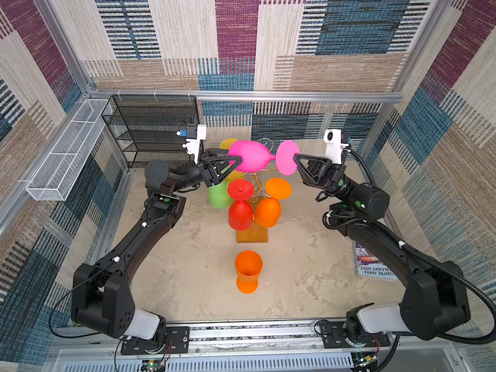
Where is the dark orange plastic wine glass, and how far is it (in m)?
(248, 265), 0.796 m
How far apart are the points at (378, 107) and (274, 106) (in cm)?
45.0
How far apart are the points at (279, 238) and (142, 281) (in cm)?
53.4
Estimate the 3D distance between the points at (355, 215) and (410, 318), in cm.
21.8
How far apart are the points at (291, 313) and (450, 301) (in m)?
0.46
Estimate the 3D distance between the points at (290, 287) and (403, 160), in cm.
66.4
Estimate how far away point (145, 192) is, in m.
1.12
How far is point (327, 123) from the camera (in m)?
1.12
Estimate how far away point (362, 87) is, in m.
0.98
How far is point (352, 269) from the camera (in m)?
0.89
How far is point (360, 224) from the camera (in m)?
0.57
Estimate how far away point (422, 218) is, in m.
0.88
